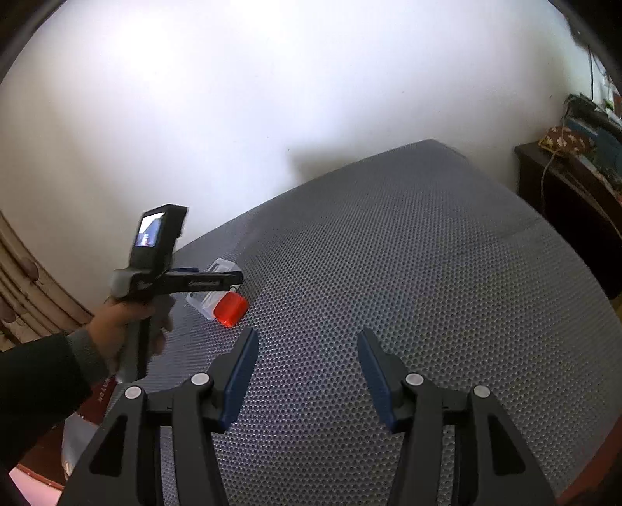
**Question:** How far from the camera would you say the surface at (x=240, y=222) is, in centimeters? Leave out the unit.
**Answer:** 54.1

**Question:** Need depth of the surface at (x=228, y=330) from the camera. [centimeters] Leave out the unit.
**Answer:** 31.0

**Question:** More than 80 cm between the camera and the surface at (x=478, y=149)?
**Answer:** no

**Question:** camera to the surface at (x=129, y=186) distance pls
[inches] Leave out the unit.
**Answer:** 18.7

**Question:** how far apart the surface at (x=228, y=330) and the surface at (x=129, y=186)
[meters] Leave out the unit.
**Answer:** 0.511

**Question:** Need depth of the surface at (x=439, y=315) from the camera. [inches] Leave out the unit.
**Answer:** 7.8

